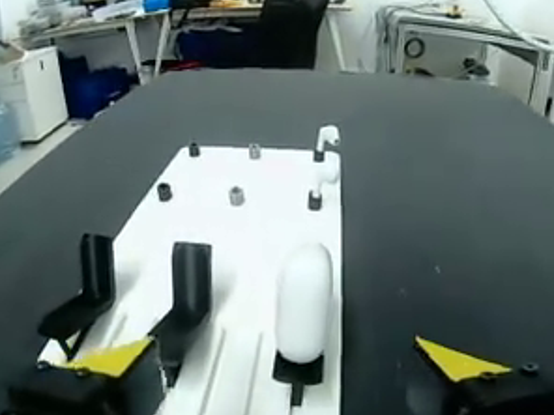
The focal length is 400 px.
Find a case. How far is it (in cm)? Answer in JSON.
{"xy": [304, 301], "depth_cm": 15.7}
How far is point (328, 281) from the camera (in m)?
0.161
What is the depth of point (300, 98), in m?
0.559
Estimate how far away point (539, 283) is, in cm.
23.5
